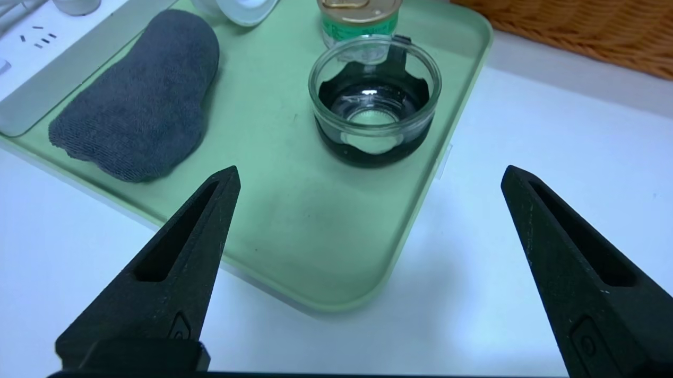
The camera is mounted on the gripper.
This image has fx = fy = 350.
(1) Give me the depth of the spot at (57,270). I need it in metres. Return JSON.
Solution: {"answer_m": 0.208}
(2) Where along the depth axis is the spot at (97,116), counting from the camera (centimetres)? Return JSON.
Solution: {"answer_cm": 20.1}
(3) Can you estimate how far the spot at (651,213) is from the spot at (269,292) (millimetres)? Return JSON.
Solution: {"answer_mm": 245}
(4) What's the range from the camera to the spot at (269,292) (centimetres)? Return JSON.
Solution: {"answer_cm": 19.9}
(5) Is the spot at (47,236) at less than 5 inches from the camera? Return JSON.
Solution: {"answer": false}
